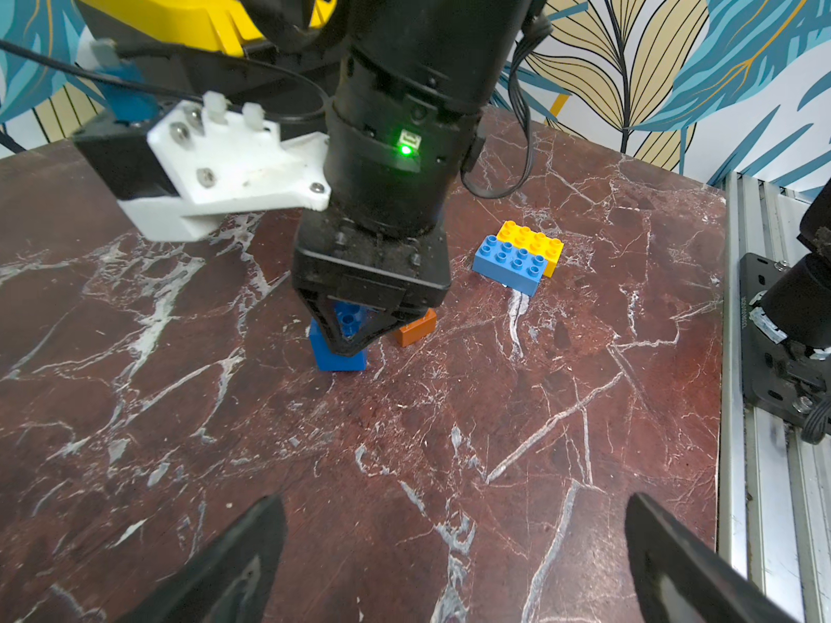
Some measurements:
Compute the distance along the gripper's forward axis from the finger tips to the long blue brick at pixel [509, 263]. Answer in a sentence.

That'd be 24.7 cm.

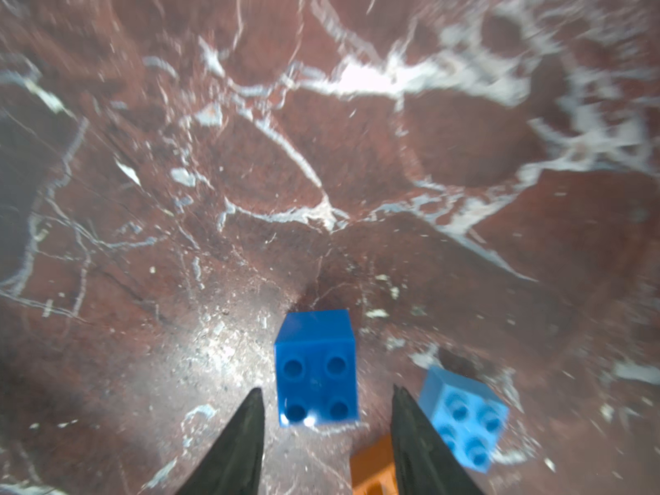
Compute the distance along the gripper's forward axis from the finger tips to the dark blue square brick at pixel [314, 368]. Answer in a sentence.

That'd be 1.3 cm.

